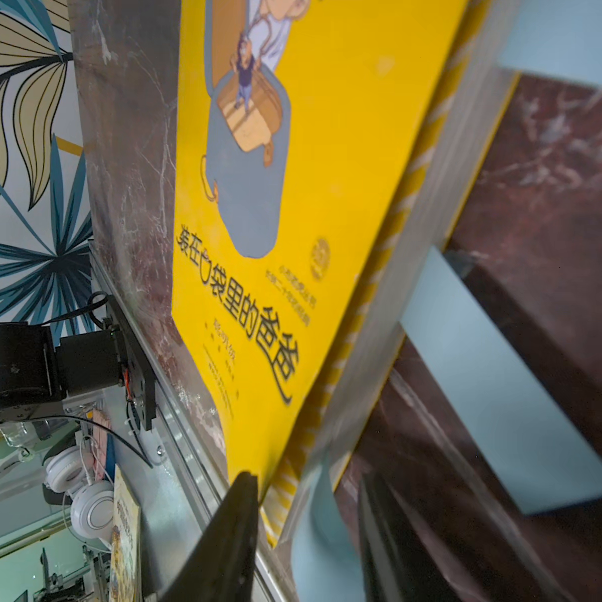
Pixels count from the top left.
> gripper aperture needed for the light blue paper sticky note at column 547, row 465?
0.7 inches
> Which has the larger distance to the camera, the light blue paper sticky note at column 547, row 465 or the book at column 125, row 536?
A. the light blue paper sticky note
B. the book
B
